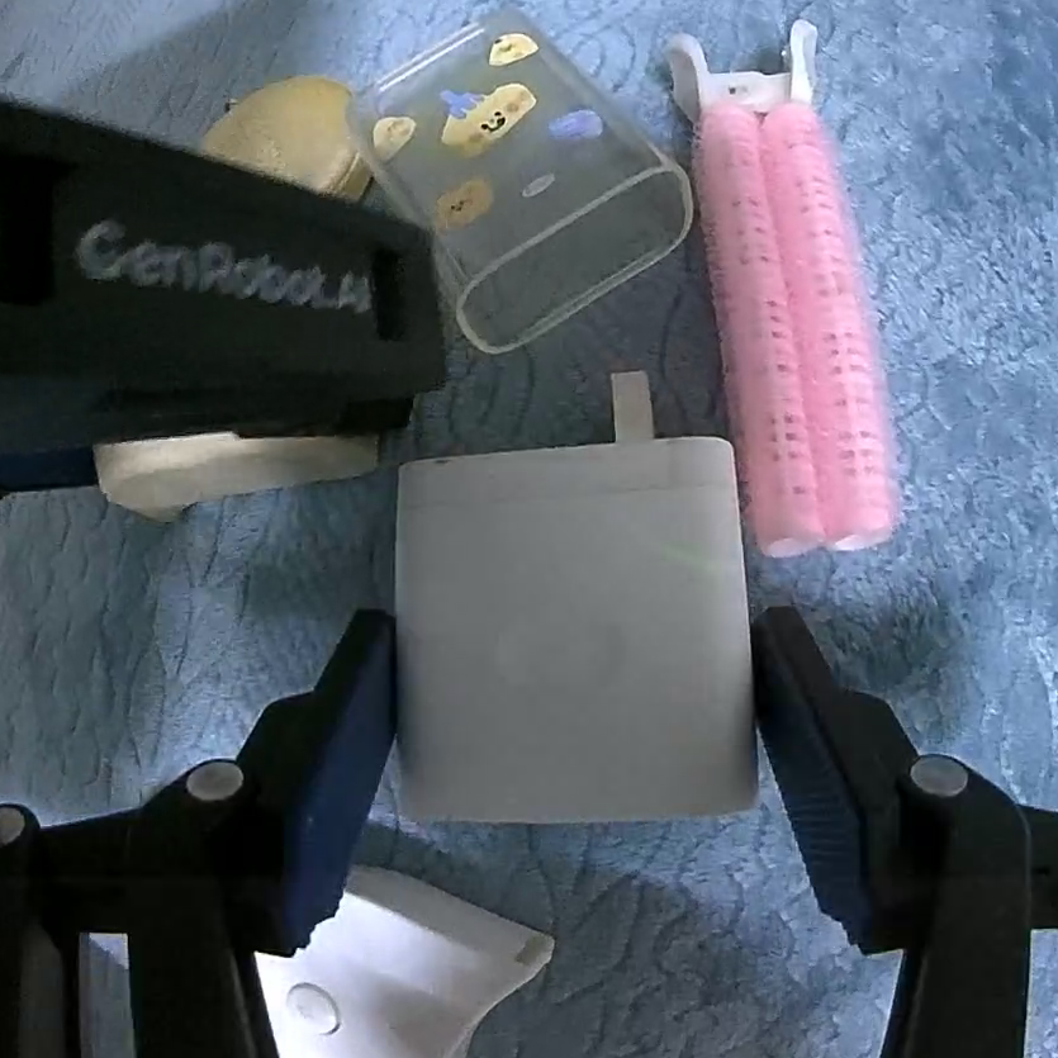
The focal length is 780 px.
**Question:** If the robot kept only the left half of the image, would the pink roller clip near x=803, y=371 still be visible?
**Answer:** no

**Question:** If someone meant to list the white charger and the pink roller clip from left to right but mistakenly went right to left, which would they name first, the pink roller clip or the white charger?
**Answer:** the pink roller clip

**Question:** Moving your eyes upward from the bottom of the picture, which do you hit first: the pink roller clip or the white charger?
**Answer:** the white charger

